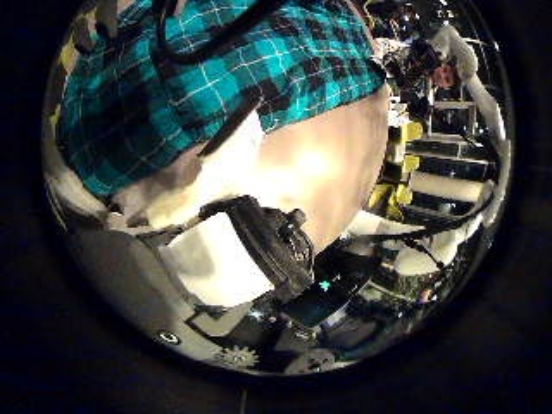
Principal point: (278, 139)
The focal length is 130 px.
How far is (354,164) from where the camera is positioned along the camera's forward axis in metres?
0.28

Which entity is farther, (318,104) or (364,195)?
(364,195)

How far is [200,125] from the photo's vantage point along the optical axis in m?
0.09

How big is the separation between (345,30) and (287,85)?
0.921 ft

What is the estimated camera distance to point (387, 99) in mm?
417

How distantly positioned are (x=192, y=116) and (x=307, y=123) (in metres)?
0.15

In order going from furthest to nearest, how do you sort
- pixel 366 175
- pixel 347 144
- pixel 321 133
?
pixel 366 175 > pixel 347 144 > pixel 321 133

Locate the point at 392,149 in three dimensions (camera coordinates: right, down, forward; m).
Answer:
(2.953, 0.249, 2.663)

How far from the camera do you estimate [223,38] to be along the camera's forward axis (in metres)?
0.10

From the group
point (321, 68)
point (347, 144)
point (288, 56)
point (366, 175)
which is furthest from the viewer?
point (366, 175)

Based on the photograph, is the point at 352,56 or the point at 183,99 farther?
the point at 352,56

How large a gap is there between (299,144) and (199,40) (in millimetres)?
171

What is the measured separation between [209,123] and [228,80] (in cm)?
4.1

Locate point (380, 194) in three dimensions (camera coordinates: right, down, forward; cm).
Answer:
(206.5, 110.1, 206.9)

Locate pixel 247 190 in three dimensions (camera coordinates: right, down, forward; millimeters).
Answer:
(-37, 62, 151)

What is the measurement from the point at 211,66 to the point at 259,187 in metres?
0.14

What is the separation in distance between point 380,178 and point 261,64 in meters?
3.29

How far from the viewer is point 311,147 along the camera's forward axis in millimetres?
200

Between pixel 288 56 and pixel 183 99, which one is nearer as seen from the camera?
pixel 183 99

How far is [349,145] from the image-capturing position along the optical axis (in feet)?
0.85

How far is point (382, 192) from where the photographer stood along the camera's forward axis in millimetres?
2053

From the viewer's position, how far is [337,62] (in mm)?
194

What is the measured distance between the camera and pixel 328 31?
0.20 m
